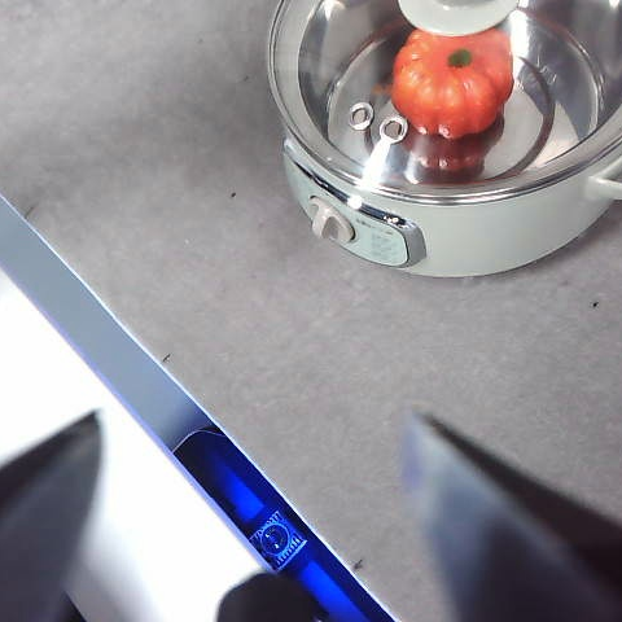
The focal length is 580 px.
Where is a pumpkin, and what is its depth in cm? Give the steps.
Position in the image: (451, 80)
Edge pixels: (393, 84), (512, 82)
Size in pixels = sqrt((512 - 393)^2 + (84 - 82)^2) = 119 px
Actual size ≈ 7.8 cm
Distance = focal length * actual size / size in pixels = 580 * 7.8 / 119 = 38.0 cm
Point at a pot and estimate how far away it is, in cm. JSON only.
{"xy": [486, 204], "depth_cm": 32.4}
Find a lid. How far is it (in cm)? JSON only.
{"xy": [587, 90], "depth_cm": 41.0}
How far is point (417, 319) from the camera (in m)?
0.448
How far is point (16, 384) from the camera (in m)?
0.521
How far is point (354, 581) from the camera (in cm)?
41.6
